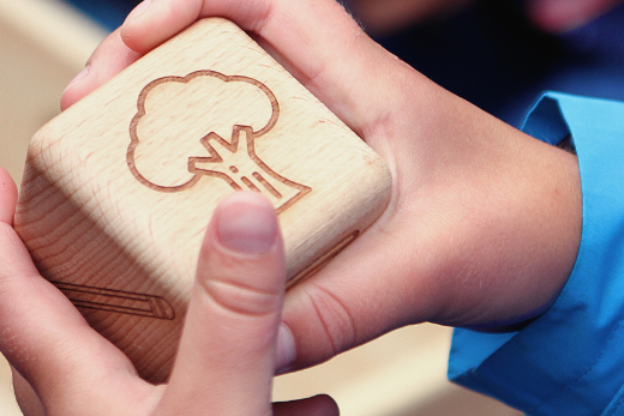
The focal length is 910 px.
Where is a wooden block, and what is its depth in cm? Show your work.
Location: (174, 180)
Edge pixels: (34, 255), (333, 115)
Span in pixels = sqrt((333 - 34)^2 + (255 - 115)^2) = 330 px
Physical span ≈ 6.6 cm
Depth = focal length * physical span / span in pixels = 910 * 6.6 / 330 = 18.2 cm
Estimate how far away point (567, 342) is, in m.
0.23
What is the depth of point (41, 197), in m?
0.18
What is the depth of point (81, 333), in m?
0.18
